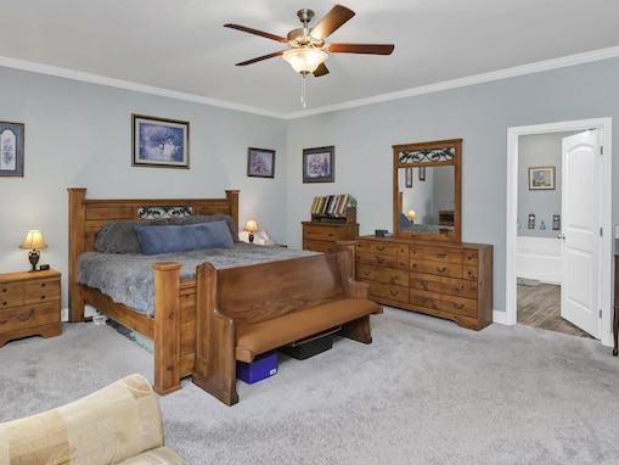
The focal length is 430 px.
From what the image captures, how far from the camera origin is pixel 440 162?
503cm

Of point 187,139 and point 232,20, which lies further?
point 187,139

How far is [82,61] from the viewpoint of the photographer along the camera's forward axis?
3.94m

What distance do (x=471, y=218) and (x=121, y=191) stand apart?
3970 mm

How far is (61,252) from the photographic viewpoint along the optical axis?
4.31 meters

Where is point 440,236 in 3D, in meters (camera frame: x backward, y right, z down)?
(-5.02, 1.51, 0.05)

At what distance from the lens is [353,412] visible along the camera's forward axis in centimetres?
270

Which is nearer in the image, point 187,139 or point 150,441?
point 150,441

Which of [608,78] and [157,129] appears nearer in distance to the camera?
[608,78]

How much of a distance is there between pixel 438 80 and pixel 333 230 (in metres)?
2.18

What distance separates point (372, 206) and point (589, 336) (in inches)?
106

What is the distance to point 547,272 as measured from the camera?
268 inches

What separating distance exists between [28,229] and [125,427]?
3464 mm

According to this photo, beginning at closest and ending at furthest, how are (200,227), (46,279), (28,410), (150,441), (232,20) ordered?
(150,441)
(28,410)
(232,20)
(46,279)
(200,227)

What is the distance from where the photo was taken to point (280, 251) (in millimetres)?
4346

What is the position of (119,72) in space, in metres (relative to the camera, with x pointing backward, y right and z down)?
(-4.31, -1.98, -1.67)

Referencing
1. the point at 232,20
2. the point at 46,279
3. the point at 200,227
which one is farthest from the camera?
the point at 200,227

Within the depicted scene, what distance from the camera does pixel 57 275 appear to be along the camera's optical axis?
3.86m

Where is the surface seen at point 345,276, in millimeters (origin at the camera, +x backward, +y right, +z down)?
(-4012, 335, 414)

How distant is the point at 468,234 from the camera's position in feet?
16.1

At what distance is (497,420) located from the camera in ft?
8.69

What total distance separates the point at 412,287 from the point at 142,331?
2955 mm

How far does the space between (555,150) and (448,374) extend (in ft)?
16.8
